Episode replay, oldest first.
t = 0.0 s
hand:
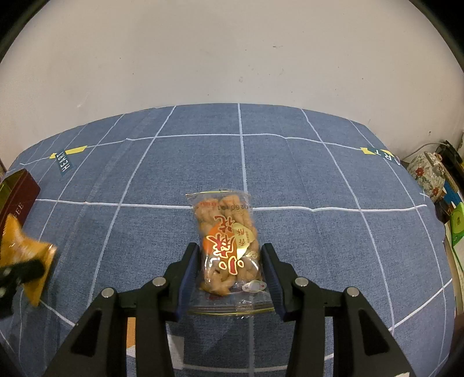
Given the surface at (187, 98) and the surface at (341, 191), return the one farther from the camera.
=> The surface at (187, 98)
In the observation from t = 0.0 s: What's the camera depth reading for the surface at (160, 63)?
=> Approx. 9.6 inches
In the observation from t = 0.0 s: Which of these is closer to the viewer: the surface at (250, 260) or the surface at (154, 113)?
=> The surface at (250, 260)
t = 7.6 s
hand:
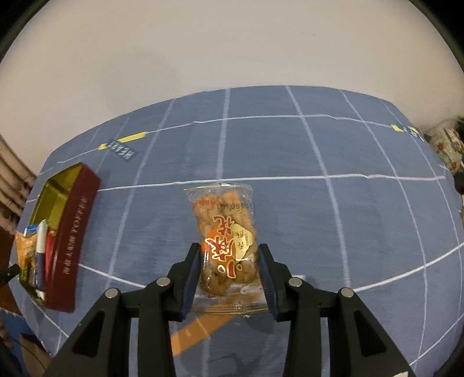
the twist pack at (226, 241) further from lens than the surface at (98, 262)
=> No
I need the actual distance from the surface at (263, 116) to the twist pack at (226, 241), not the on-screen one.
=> Approx. 8.8 inches
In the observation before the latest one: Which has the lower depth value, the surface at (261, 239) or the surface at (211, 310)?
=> The surface at (211, 310)
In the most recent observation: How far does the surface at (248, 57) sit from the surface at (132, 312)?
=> Approx. 15.7 inches
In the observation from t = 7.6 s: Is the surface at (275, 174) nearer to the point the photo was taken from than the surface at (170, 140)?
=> Yes
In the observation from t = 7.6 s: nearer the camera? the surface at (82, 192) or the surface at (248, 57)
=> The surface at (82, 192)
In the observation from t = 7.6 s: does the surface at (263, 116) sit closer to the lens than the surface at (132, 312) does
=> No
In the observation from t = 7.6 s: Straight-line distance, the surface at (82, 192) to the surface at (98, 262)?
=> Approx. 4.4 inches
